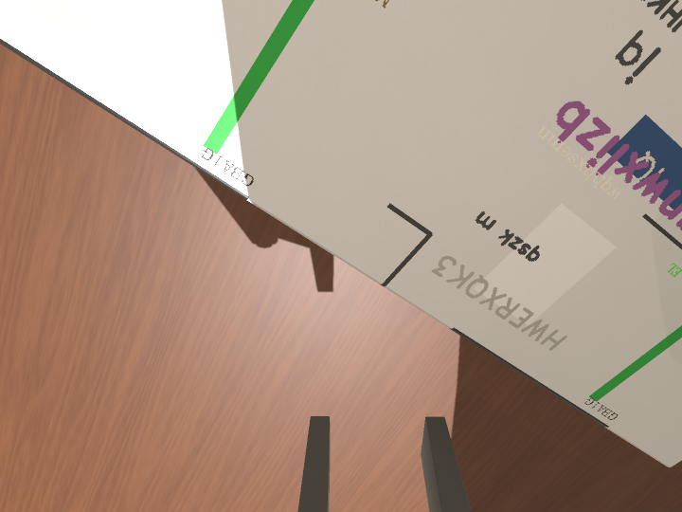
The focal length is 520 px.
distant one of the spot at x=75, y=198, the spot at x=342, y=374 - the spot at x=342, y=374
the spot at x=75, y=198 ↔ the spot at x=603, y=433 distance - 21.9 centimetres
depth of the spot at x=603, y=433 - 21.5 centimetres
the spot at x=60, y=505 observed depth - 23.8 centimetres
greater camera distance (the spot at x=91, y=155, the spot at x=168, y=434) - the spot at x=168, y=434
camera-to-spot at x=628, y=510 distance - 23.9 centimetres
